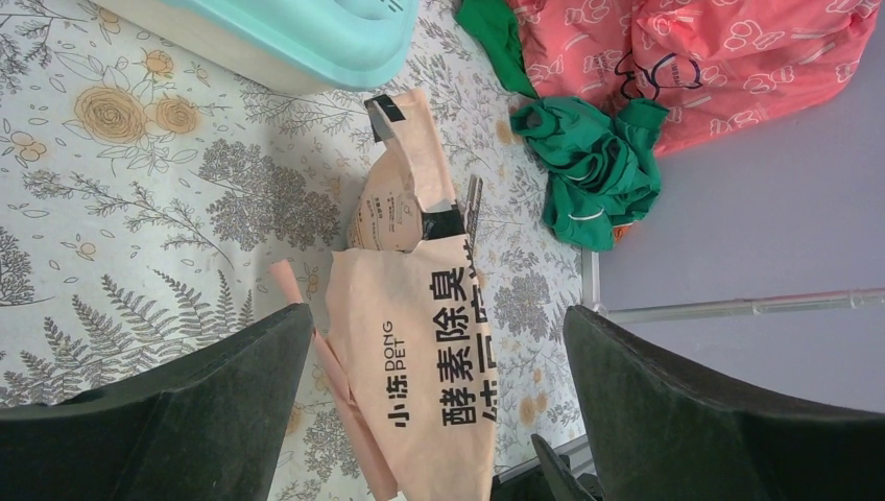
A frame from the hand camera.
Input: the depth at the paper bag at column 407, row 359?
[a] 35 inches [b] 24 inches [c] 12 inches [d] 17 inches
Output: c
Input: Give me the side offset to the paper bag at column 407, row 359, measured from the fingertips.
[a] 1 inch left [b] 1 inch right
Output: a
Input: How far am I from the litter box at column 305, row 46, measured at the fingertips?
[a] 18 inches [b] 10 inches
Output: b
